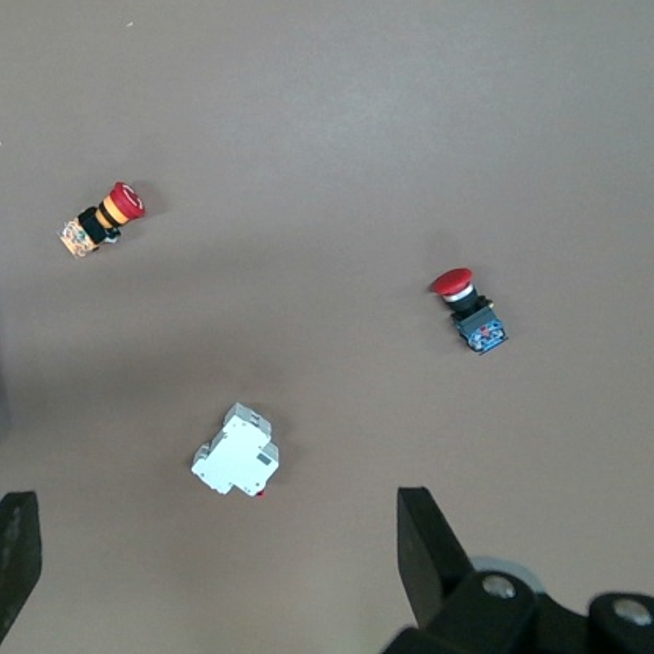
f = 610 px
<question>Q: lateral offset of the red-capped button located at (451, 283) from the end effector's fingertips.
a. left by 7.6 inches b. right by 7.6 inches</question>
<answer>b. right by 7.6 inches</answer>
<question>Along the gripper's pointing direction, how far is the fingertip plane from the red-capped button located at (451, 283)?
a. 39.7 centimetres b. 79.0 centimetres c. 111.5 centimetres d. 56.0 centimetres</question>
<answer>a. 39.7 centimetres</answer>
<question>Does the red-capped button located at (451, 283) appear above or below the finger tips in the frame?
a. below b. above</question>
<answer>b. above</answer>
